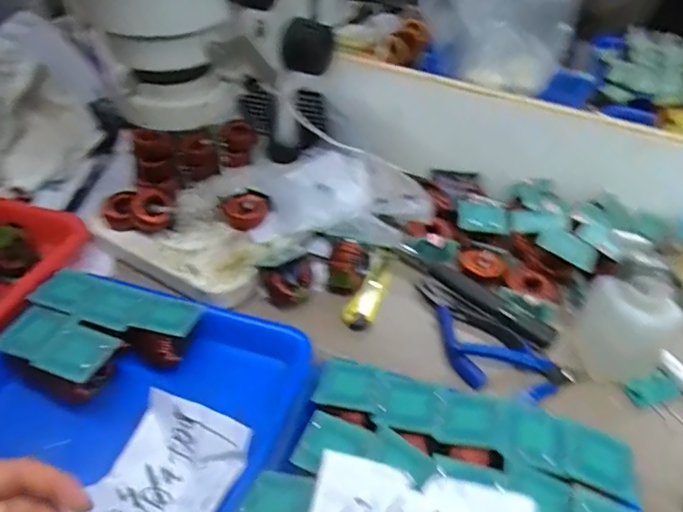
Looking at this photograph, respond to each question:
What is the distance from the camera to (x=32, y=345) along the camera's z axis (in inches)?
16.80

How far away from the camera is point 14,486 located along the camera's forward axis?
26.2cm

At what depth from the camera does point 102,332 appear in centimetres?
43.8

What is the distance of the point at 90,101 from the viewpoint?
706 mm

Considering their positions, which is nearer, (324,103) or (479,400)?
(479,400)

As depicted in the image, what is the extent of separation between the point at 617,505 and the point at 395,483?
143 millimetres

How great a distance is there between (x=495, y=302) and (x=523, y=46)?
1.492ft

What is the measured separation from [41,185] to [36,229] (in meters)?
0.103

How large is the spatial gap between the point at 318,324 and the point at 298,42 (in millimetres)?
282

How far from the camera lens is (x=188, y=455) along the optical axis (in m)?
0.400

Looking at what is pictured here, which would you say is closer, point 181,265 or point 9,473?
point 9,473

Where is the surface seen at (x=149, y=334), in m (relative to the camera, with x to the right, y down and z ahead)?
(-0.157, 0.064, 0.441)

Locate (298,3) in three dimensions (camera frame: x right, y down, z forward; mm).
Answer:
(-42, -250, 533)

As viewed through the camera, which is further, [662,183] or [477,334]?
[662,183]

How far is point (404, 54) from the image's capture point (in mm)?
870

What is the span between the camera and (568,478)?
35.3 centimetres

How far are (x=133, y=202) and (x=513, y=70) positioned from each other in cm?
56.9

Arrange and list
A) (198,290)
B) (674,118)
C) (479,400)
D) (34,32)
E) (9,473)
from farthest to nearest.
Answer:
(674,118)
(34,32)
(198,290)
(479,400)
(9,473)

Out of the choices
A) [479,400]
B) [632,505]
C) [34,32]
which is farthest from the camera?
[34,32]

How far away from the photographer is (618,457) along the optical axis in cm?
36.8

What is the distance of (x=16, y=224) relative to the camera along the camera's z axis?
545mm

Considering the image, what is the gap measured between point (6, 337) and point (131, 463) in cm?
14.6

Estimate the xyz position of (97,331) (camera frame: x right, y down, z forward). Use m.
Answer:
(-0.199, 0.061, 0.438)
